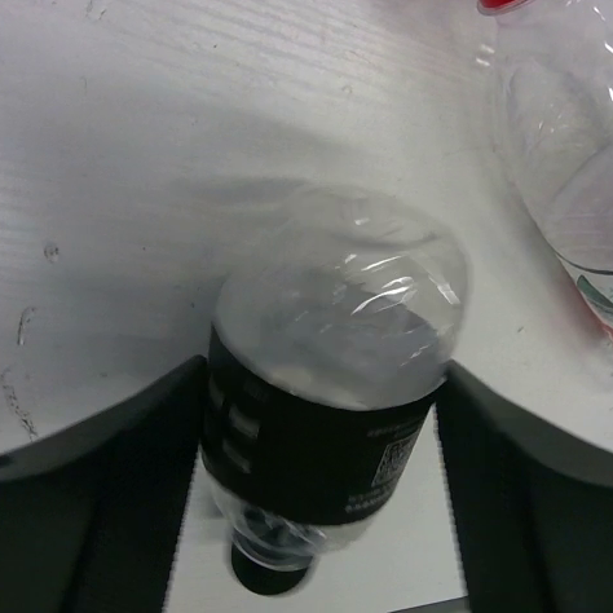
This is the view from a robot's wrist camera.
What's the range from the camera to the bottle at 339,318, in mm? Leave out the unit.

114

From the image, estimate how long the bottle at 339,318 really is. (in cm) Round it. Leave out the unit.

13

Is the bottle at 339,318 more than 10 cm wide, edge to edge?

Nope

